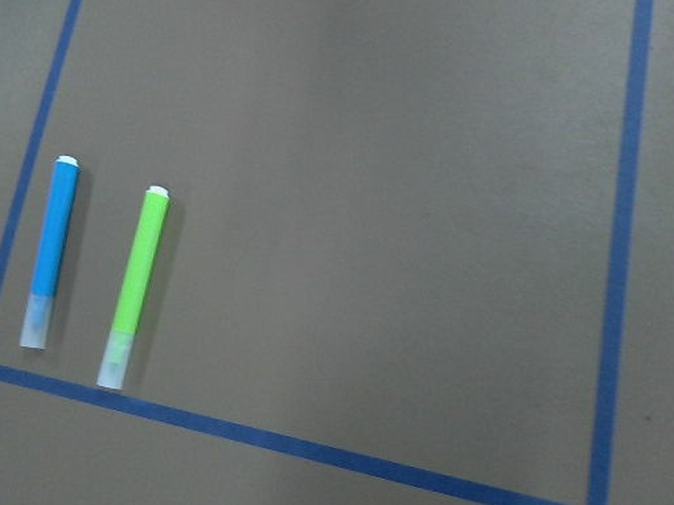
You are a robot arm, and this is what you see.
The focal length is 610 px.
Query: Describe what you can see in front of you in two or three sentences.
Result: Two pens or markers, one blue and one green, lie side by side on the left of a plain grey-brown surface. Blue lines run along the left, right and bottom of the surface, and the rest of it is mostly empty.
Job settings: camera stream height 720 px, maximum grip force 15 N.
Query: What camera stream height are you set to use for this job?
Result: 720 px
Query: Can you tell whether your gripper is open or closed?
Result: No, my gripper isn't visible in this view, so I can't tell.
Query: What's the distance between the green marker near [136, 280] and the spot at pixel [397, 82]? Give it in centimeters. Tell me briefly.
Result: Best guess: 21.3 centimeters.
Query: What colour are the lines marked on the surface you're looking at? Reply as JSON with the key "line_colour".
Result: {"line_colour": "blue"}
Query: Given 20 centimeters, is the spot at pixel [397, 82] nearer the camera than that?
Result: no
